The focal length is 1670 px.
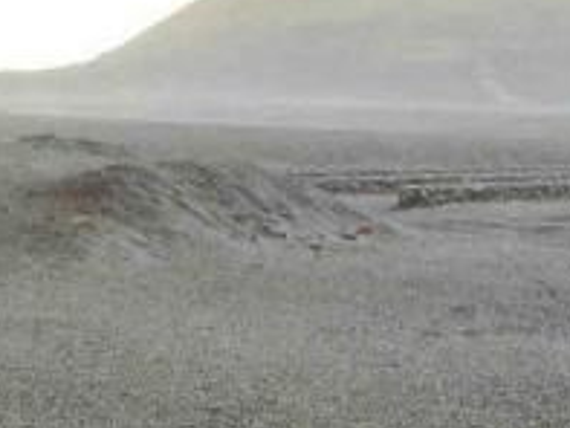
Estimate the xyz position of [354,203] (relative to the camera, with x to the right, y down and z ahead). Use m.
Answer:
(1.78, -0.26, 43.17)

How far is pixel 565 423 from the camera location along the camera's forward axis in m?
14.3

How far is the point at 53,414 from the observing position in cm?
1366

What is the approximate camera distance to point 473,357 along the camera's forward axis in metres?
18.6

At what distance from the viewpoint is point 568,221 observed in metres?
41.3

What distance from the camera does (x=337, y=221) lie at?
36749 mm

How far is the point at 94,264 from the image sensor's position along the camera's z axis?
89.4ft

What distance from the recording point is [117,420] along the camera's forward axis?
13.6 metres

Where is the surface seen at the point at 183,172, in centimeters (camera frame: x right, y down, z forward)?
(-221, -91, 3634)

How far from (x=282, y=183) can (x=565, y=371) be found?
839 inches

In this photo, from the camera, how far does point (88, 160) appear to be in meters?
40.3

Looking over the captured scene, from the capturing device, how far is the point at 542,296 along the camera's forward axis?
2553 cm

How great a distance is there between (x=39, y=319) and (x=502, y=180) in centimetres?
3677

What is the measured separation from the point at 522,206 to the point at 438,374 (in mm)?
29066

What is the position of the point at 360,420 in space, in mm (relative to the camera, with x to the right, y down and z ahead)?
(634, 1746, 14080)

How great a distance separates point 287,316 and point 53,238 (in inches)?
299

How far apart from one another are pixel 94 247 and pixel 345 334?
8.92m
